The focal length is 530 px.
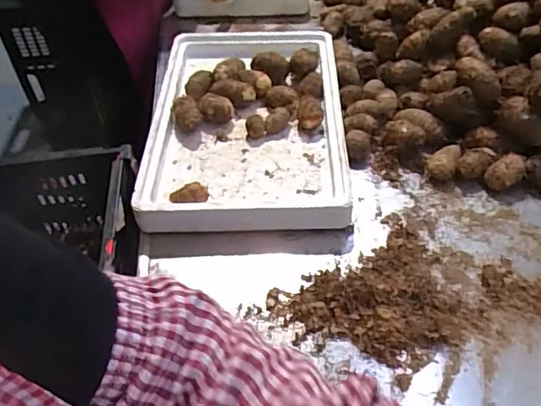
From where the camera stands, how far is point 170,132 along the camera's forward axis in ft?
2.897

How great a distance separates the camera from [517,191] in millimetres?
773

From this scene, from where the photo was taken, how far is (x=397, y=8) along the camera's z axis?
0.993m

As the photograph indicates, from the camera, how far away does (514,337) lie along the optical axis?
24.39 inches

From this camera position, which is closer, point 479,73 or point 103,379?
point 103,379

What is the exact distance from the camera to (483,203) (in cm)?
76.6

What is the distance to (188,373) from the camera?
322 mm

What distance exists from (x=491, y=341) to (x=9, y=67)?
2405 mm

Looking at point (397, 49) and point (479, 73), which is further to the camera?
point (397, 49)

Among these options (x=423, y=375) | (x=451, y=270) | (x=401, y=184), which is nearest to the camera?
(x=423, y=375)

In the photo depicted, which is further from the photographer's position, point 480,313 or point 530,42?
point 530,42

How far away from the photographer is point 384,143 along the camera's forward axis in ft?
2.741

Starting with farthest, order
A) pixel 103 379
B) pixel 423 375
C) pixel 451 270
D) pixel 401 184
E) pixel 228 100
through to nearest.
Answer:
pixel 228 100, pixel 401 184, pixel 451 270, pixel 423 375, pixel 103 379

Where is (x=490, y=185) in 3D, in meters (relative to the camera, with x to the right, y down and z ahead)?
(0.323, -0.026, 0.774)

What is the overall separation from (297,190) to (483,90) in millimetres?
324

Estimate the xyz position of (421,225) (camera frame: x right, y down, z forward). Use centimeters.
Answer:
(21.1, 3.1, 73.7)

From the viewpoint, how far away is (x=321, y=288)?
2.147 feet

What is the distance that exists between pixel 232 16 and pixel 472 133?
0.619 metres

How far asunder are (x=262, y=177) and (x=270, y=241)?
0.370 feet

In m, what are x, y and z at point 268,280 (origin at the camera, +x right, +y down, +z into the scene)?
(-0.003, 0.106, 0.723)

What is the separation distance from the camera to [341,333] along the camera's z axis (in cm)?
62.5

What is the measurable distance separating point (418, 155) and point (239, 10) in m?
0.601

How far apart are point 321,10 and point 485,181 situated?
619mm
